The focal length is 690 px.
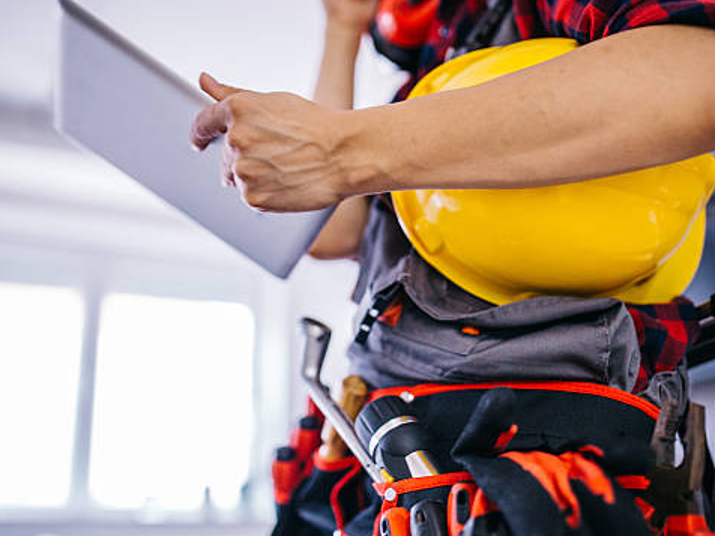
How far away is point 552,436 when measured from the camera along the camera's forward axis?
50 centimetres

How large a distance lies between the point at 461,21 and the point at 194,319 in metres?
3.28

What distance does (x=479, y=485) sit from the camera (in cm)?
39

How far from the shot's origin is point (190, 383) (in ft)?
11.9

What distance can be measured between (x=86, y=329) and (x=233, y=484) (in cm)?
111

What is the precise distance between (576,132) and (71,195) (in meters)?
3.47

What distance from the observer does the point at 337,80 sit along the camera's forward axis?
90 cm

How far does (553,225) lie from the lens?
0.52 m

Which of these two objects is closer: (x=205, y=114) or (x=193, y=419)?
(x=205, y=114)

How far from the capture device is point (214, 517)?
3.39 metres

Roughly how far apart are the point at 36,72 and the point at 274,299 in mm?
1681

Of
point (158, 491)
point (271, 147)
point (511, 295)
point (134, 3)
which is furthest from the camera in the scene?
point (158, 491)

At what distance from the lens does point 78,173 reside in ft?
10.8

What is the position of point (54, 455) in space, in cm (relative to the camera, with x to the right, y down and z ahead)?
(-145, 90, 337)

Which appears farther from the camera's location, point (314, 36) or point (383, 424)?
point (314, 36)

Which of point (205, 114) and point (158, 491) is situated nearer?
point (205, 114)

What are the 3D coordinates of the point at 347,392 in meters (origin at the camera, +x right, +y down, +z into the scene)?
(-0.01, 0.13, 0.69)

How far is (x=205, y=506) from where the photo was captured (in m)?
3.39

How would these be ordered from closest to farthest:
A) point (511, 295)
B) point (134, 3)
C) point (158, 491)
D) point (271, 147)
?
1. point (271, 147)
2. point (511, 295)
3. point (134, 3)
4. point (158, 491)

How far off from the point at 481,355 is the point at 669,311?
0.18 metres

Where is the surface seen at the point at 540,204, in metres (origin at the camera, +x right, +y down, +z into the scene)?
(0.14, -0.05, 0.52)

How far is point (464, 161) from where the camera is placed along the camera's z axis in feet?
1.49

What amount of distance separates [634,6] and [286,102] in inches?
10.0
